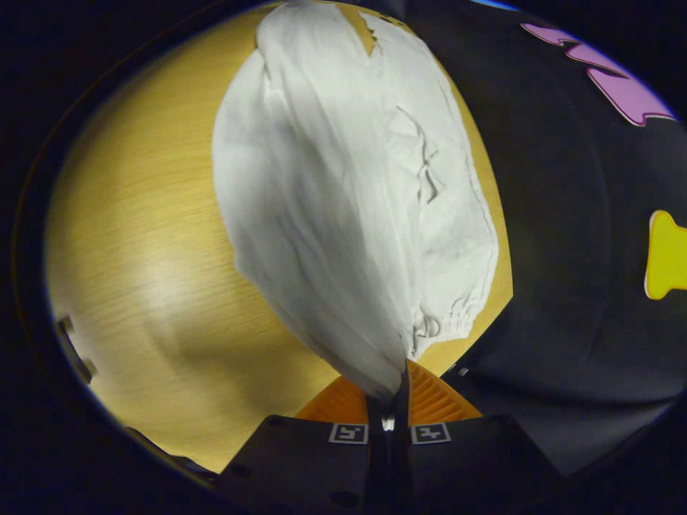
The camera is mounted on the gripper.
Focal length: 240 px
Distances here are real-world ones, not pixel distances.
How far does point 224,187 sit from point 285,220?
0.050 m
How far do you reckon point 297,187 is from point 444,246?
0.164 m
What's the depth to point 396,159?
0.212 m
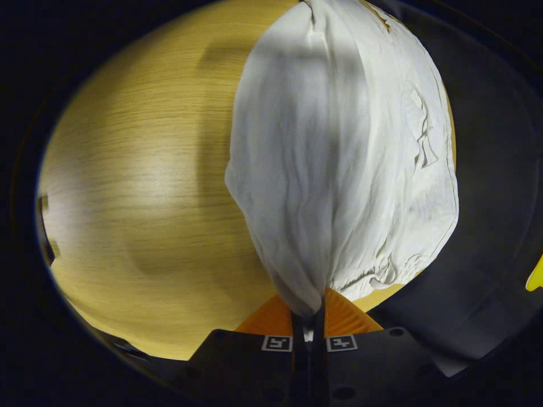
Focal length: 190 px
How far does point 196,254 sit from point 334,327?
0.091 m
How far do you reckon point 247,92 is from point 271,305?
0.142 m
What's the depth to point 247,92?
0.084 m
